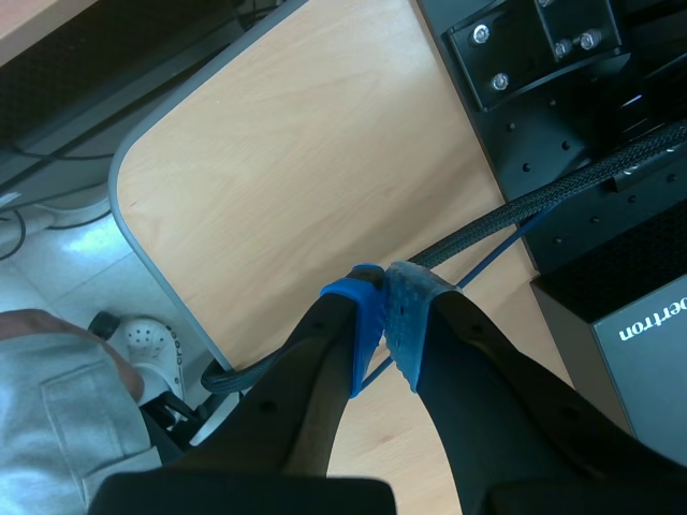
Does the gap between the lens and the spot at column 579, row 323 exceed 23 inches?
Nope
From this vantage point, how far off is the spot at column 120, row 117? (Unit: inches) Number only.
19.2
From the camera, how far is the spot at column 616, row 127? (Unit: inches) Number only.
10.6
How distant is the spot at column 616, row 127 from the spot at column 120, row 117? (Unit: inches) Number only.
19.5
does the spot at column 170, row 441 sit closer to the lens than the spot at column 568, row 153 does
Nope
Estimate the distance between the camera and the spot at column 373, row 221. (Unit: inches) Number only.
11.5
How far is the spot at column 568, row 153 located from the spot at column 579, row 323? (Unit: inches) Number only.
4.4
